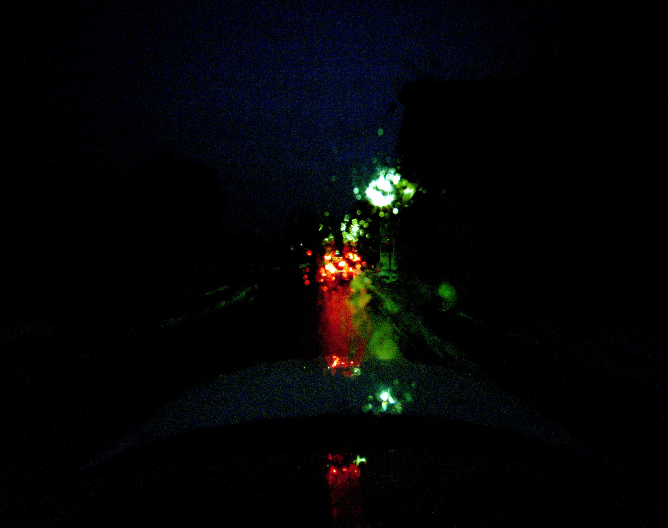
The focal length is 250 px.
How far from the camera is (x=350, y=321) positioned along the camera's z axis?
6.86 metres

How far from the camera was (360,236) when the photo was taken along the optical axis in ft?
176

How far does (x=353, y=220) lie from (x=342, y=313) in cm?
4960

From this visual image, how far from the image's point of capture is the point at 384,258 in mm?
26400

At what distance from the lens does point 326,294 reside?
470 inches

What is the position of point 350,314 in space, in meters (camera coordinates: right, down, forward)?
(0.35, 1.55, 7.57)

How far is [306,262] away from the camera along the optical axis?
5160 centimetres

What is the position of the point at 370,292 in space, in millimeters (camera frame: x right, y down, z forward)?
(1576, 1451, 12235)

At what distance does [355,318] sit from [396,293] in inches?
183

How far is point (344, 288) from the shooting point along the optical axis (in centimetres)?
1404

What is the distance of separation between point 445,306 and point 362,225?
46049 mm

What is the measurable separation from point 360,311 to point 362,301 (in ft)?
6.56

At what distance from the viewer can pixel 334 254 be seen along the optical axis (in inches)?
2163

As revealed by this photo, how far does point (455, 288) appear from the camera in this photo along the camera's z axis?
7347 mm

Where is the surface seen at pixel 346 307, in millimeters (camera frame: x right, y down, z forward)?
(286, 1562, 8777)

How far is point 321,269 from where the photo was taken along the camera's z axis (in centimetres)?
1744
